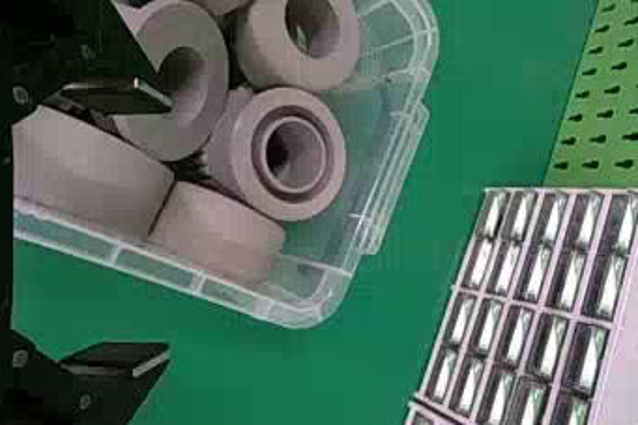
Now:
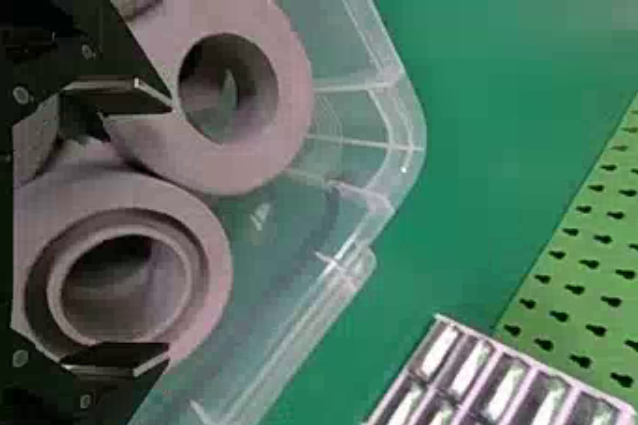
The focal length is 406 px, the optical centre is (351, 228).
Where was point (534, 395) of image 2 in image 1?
[578, 212]
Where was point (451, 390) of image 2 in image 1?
[513, 233]
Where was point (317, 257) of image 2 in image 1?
[391, 117]
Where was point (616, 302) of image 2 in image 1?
[636, 135]
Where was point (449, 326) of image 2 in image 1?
[498, 192]
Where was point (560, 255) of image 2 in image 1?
[578, 117]
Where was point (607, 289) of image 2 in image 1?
[625, 128]
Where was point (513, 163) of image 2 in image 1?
[512, 49]
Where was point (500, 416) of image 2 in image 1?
[556, 235]
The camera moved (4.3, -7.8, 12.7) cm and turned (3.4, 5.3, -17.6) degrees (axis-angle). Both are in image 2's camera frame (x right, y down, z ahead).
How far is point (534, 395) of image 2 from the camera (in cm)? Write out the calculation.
In image 1: (578, 212)
Lens distortion: small
With the camera's turn undone = (578, 212) rotated by (-3.4, -5.3, 17.6) degrees = (523, 297)
Disparity in y = 297 - 395 = -98 px
Pixels from centre = 297 - 228 = 69 px
Depth = (focal length × move down - pixels from centre × move ahead) / disparity = (406 × (-7.8) - 69 × 12.7) / (-98) = (-3166.8 - 876.3) / (-98) = -4043.1 / (-98) = 41.3 cm
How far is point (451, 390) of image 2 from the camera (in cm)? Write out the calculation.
In image 1: (513, 233)
Lens distortion: small
With the camera's turn undone = (513, 233) rotated by (-3.4, -5.3, 17.6) degrees = (460, 298)
Disparity in y = 298 - 390 = -92 px
Pixels from centre = 298 - 228 = 70 px
Depth = (focal length × move down - pixels from centre × move ahead) / disparity = (406 × (-7.8) - 70 × 12.7) / (-92) = (-3166.8 - 889) / (-92) = -4055.8 / (-92) = 44.1 cm
